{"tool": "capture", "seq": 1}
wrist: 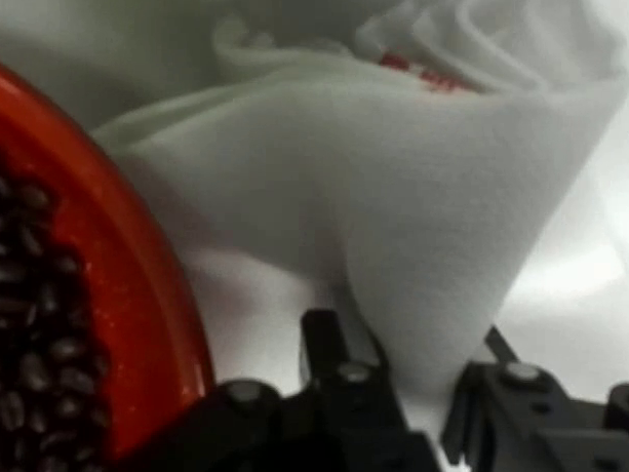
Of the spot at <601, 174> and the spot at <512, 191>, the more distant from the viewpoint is the spot at <601, 174>.
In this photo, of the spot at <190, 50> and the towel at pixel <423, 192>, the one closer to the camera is the towel at pixel <423, 192>.
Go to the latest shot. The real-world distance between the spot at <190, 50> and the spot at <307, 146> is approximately five centimetres.
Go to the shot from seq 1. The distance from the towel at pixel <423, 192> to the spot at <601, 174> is eight centimetres.
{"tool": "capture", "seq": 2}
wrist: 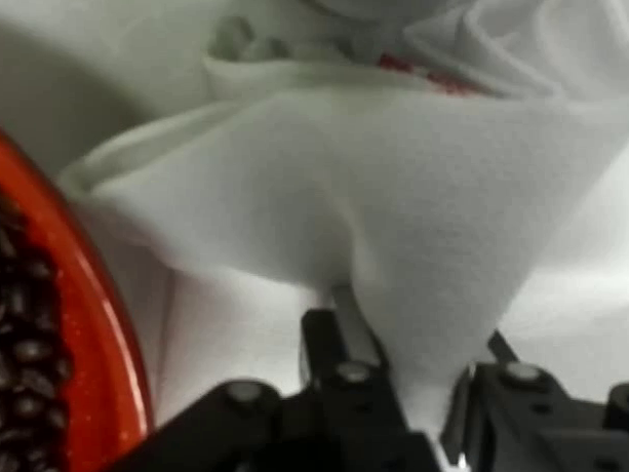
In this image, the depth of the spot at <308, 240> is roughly sixteen centimetres.
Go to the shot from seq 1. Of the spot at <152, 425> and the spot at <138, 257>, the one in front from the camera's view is the spot at <138, 257>.
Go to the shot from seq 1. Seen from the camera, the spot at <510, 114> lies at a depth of fourteen centimetres.
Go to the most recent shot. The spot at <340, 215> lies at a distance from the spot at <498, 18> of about five centimetres.
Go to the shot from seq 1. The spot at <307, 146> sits fifteen centimetres from the camera.
